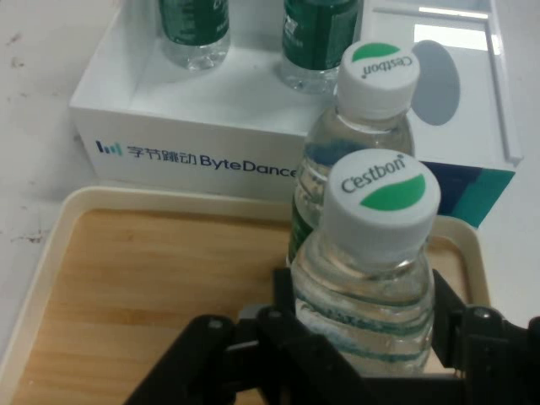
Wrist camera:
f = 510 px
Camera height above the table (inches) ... 13.1
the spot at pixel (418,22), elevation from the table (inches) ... 2.9
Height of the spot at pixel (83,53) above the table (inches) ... 0.0
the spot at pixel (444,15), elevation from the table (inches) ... 3.1
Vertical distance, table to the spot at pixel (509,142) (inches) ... 2.9
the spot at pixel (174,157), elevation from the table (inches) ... 1.5
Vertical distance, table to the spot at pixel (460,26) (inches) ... 2.9
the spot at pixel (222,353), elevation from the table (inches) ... 8.3
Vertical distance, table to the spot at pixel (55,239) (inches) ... 0.6
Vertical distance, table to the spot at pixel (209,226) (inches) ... 0.0
